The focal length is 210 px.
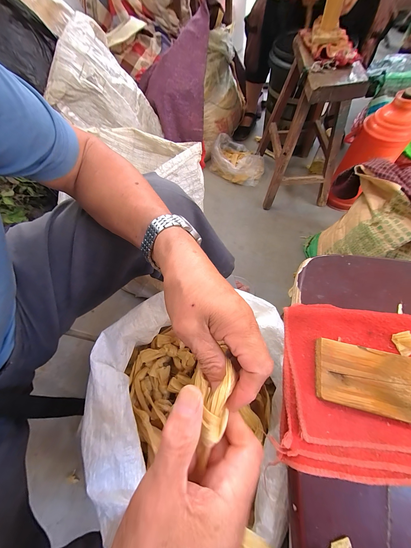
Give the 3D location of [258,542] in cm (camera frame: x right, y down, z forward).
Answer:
(4.7, 24.1, 18.7)

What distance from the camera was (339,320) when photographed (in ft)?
0.810

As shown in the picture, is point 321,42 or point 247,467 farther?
point 321,42

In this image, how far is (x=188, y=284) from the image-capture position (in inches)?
6.75

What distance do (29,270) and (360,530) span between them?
0.488m

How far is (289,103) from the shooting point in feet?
2.860

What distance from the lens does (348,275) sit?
11.08 inches

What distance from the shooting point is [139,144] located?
550 millimetres

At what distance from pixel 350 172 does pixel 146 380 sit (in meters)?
0.705

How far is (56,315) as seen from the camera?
359mm

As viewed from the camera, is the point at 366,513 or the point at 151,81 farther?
the point at 151,81

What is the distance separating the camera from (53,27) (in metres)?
0.651

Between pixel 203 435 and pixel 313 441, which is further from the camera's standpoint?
pixel 313 441

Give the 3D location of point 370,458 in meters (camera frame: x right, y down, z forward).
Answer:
(0.155, 0.173, 0.195)

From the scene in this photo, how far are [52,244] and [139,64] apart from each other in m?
1.494

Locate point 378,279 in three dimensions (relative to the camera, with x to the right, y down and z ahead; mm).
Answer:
(230, 8, 277)

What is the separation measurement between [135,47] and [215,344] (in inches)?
71.05

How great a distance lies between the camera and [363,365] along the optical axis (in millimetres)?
214

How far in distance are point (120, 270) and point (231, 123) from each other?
1.045 m

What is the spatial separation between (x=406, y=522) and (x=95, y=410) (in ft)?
1.117

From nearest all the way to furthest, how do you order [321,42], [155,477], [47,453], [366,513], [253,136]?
[155,477] → [366,513] → [47,453] → [321,42] → [253,136]

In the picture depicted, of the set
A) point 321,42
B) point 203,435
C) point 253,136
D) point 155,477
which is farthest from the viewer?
point 253,136

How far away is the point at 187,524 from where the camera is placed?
116mm
